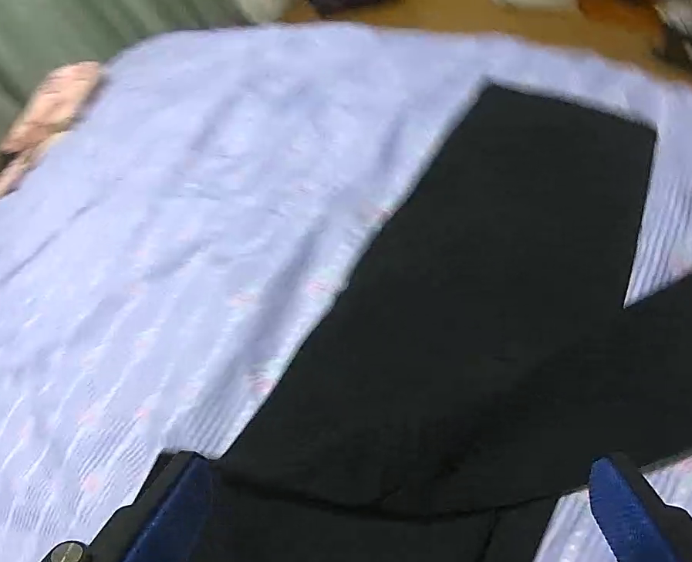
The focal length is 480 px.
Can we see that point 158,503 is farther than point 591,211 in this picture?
No

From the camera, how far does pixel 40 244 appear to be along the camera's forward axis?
618 mm

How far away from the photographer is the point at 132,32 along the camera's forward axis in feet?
5.36

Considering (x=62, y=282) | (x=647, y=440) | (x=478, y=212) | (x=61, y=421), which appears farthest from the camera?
(x=62, y=282)

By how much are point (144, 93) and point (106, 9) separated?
121.6 cm

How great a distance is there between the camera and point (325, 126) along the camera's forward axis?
486 millimetres

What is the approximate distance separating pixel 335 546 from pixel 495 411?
0.13 metres

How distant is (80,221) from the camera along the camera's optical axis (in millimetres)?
589

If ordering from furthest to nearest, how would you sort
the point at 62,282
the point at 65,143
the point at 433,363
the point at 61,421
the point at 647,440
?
the point at 65,143
the point at 62,282
the point at 61,421
the point at 433,363
the point at 647,440

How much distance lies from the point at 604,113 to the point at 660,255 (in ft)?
0.54

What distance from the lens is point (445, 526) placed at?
0.793 ft

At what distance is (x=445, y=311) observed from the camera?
0.32 meters

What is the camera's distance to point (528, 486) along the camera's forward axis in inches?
9.28

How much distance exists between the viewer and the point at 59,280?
20.93 inches

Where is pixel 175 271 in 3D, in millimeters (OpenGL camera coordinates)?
(-165, 11, -440)

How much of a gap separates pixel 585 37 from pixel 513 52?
1.02 m

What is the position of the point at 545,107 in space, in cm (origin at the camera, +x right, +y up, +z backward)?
(18.0, 16.6, -39.5)

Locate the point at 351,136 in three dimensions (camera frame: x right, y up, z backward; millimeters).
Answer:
(3, 145, -461)

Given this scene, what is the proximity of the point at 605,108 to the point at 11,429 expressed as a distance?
706 millimetres

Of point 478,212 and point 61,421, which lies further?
point 61,421

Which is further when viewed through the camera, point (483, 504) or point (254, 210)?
point (254, 210)

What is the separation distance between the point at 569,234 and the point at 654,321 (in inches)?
3.55

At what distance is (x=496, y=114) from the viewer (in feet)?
1.34
